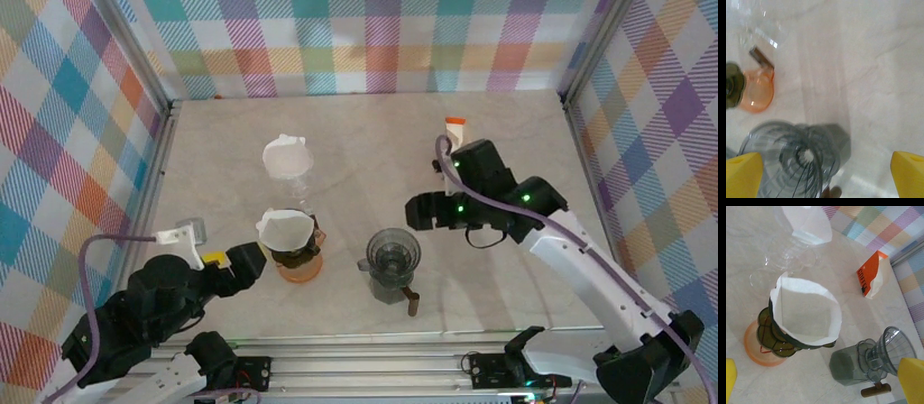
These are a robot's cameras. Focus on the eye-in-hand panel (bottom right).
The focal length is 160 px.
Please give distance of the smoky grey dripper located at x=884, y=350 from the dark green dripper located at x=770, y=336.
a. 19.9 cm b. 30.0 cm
a
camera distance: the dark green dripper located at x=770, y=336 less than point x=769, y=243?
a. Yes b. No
a
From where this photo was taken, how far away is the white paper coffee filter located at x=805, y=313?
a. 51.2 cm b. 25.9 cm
b
